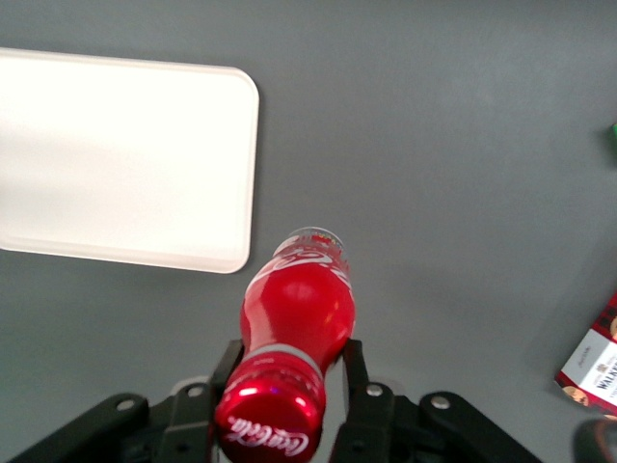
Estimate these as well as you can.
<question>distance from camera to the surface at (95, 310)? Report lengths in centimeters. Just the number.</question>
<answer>53.9</answer>
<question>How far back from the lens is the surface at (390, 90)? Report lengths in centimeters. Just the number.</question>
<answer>47.2</answer>
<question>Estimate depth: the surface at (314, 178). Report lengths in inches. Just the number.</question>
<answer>19.5</answer>
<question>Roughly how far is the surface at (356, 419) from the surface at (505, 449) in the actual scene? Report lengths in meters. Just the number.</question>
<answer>0.034</answer>
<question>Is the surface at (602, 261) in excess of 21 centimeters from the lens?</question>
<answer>Yes</answer>
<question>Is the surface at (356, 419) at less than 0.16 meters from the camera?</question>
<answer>Yes</answer>
